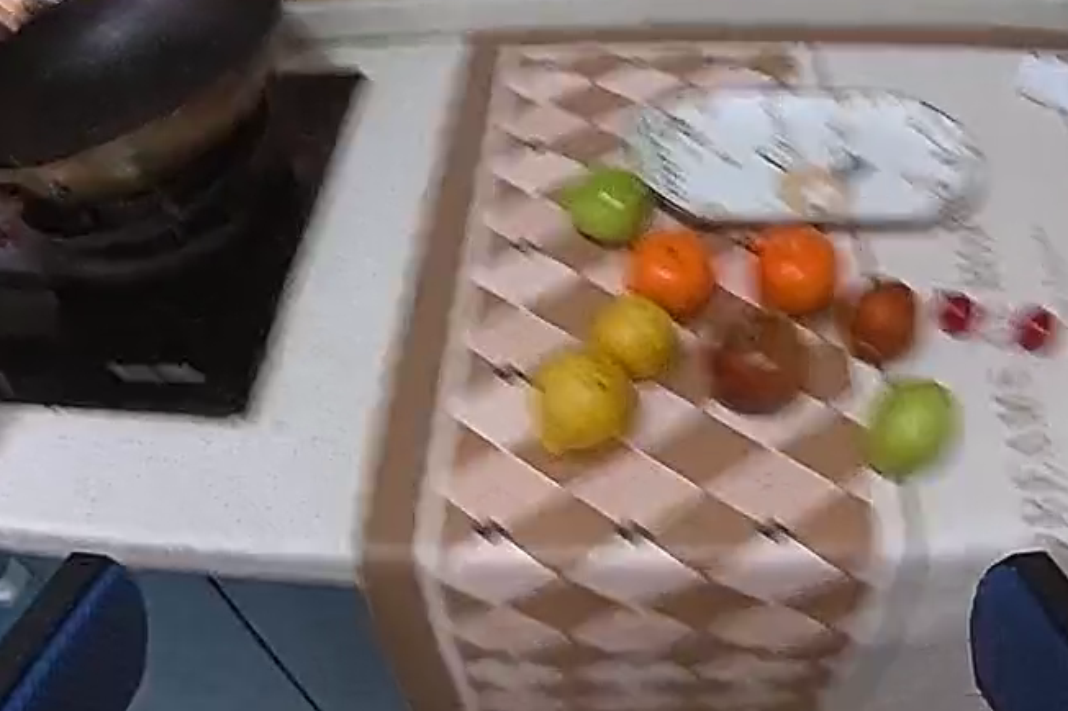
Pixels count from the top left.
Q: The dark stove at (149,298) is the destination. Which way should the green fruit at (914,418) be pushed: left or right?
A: left
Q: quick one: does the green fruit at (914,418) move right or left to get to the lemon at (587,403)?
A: left
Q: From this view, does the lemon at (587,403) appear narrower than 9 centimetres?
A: yes
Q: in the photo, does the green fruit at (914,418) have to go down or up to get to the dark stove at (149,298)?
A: up
